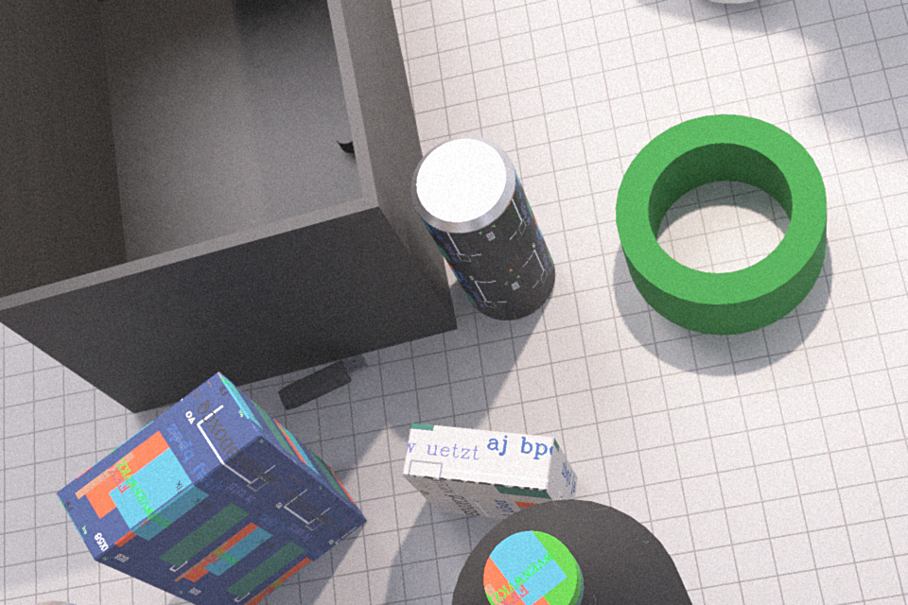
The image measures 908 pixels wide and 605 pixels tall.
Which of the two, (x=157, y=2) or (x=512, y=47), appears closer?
(x=512, y=47)

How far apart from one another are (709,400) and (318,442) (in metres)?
0.221

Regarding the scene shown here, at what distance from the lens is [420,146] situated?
88.6 cm

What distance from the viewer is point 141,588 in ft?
2.711

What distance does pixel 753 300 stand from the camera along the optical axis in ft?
2.489

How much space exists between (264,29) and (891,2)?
0.387 metres

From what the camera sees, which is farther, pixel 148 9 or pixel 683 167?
pixel 148 9

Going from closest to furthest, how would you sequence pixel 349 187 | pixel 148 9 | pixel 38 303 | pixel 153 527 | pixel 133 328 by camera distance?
pixel 153 527 → pixel 38 303 → pixel 133 328 → pixel 349 187 → pixel 148 9

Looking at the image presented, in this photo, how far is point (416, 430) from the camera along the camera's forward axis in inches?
28.97

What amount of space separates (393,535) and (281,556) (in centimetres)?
6.6

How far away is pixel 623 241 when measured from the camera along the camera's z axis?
78.4cm

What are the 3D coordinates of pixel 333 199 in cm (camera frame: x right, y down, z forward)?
(-7.3, -6.2, 88.5)

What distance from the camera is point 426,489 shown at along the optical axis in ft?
2.468

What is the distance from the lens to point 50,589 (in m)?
0.838

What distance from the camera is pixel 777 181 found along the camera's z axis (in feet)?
2.626

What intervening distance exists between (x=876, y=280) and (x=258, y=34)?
0.416 m

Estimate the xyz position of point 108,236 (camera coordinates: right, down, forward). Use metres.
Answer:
(-0.208, -0.040, 0.882)

